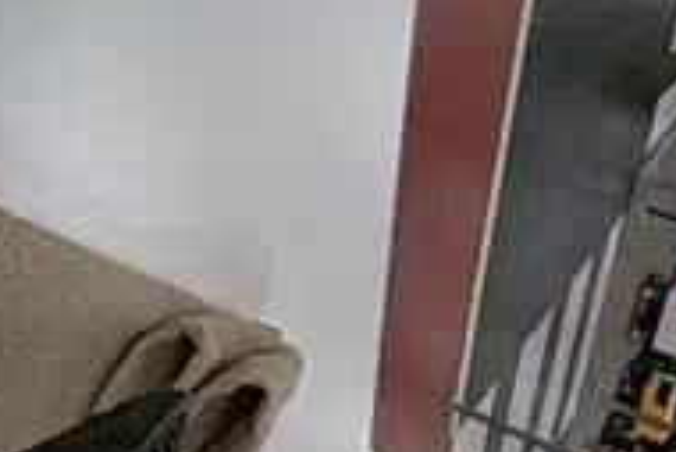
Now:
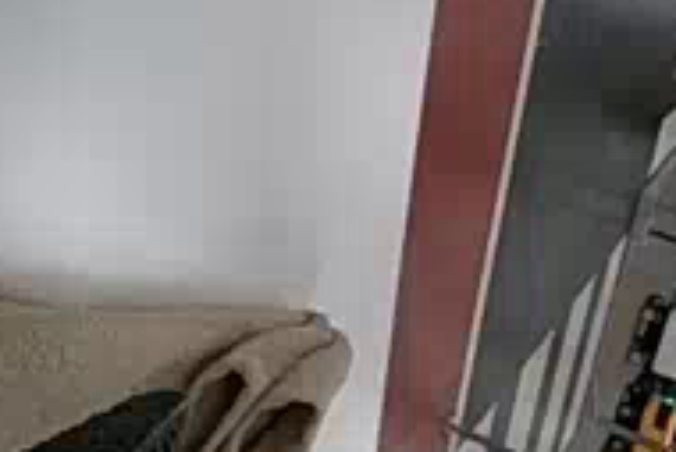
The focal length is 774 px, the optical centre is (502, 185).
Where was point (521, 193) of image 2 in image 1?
[517, 172]
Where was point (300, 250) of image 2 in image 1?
[285, 216]
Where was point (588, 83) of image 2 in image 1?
[583, 61]
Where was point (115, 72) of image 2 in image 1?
[80, 23]
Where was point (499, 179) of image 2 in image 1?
[496, 158]
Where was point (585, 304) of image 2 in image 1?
[584, 283]
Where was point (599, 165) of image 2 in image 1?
[596, 143]
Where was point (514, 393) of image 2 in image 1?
[514, 372]
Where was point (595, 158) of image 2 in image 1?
[592, 136]
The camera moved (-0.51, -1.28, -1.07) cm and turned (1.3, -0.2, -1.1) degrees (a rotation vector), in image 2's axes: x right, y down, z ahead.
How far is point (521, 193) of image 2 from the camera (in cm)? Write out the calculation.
Match in image 1: (517, 172)
Lens distortion: small
Corrected for the turn = (517, 172) rotated by (-1.3, 0.2, 1.1) degrees = (520, 190)
Disparity in y = 190 − 193 = -3 px, too small to triangulate
Depth ≈ 350.5 cm
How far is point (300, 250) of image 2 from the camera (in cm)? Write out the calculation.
Match in image 1: (285, 216)
Lens distortion: small
Corrected for the turn = (285, 216) rotated by (-1.3, 0.2, 1.1) degrees = (287, 229)
Disparity in y = 229 − 250 = -21 px
Pixels from centre = 229 − 185 = 44 px
Depth = (focal length × move down − pixels from centre × move ahead) / disparity = (774 × (-1.28) − 44 × (-1.07)) / (-21) = (-990.72 − (-47.08)) / (-21) = -943.64 / (-21) = 44.9 cm
